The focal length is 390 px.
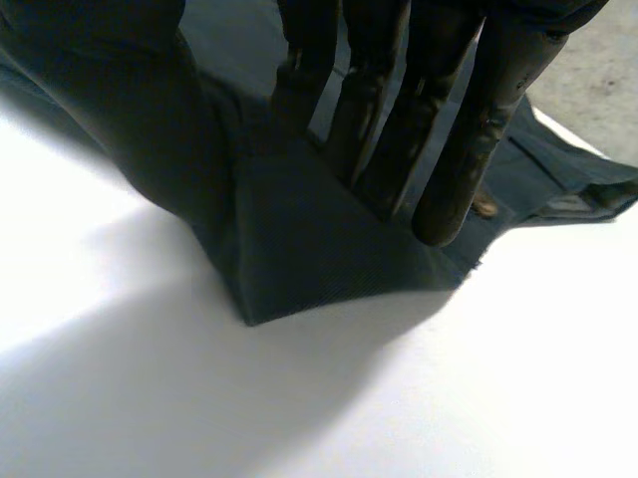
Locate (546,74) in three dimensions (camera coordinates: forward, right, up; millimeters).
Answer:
(597, 355, 248)

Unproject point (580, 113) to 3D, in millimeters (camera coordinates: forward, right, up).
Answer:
(584, 398, 184)

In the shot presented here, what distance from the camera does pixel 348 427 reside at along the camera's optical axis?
0.621ft

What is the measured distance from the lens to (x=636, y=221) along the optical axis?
1.316 ft

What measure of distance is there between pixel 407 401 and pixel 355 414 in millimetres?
31

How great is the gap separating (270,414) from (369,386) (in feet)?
0.18

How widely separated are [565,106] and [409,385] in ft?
1.89

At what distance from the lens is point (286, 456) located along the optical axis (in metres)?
0.17

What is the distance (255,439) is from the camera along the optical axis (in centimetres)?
17.4

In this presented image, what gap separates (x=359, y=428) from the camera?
190 mm

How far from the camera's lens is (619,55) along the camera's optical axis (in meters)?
0.54

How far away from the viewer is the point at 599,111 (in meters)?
0.57

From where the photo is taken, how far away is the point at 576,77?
57.4 centimetres

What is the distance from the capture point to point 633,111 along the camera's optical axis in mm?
545

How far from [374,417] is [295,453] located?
0.04 meters

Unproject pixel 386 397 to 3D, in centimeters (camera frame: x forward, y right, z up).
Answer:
(20.4, 3.7, -8.4)
